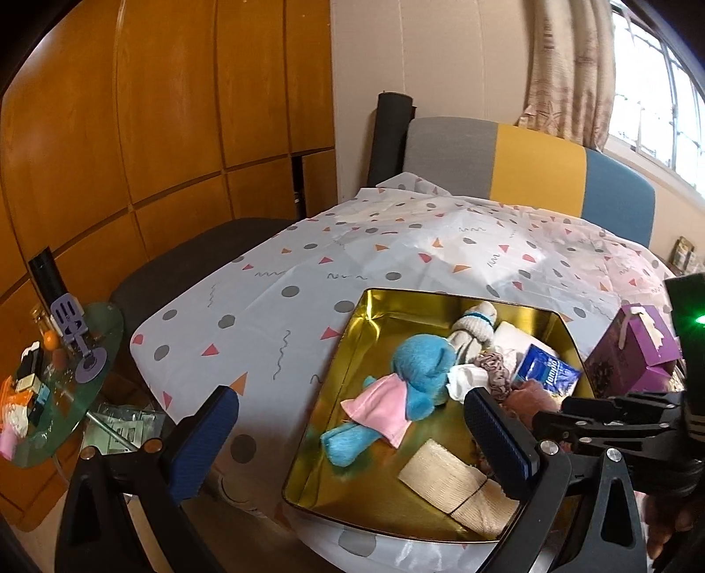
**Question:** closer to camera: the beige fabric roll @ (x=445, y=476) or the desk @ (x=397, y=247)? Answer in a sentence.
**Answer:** Between the beige fabric roll @ (x=445, y=476) and the desk @ (x=397, y=247), the lens is nearest to the beige fabric roll.

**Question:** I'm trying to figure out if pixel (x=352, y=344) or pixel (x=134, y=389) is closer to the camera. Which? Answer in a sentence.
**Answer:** Between pixel (x=352, y=344) and pixel (x=134, y=389), the one that comes first in depth is pixel (x=352, y=344).

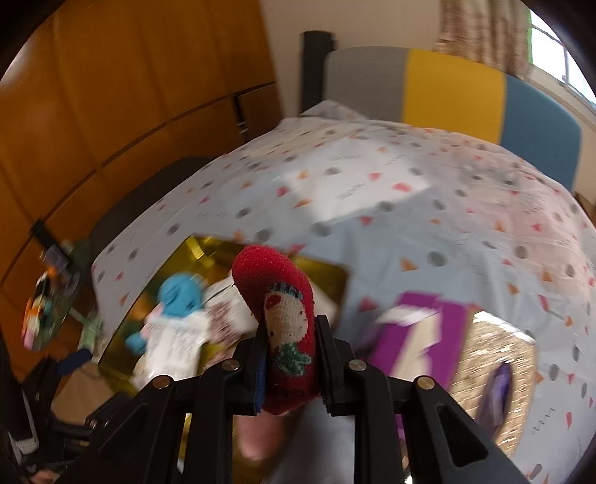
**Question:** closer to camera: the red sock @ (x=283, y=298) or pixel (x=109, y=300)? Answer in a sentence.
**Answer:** Between the red sock @ (x=283, y=298) and pixel (x=109, y=300), the lens is nearest to the red sock @ (x=283, y=298).

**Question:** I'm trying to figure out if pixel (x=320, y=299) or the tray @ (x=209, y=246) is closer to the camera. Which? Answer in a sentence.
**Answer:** Between pixel (x=320, y=299) and the tray @ (x=209, y=246), the one that comes first in depth is pixel (x=320, y=299).

